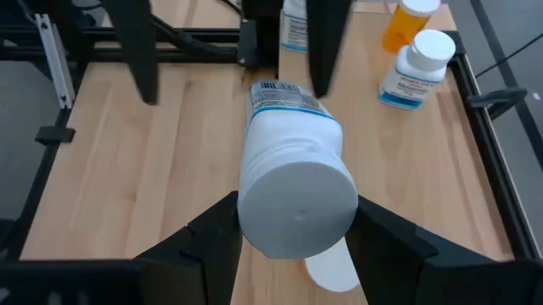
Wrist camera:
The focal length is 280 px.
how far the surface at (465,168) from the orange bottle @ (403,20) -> ~28.3 cm.
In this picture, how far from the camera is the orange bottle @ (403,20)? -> ~32.7 cm.
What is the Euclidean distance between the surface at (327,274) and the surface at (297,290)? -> ~6.7 cm.
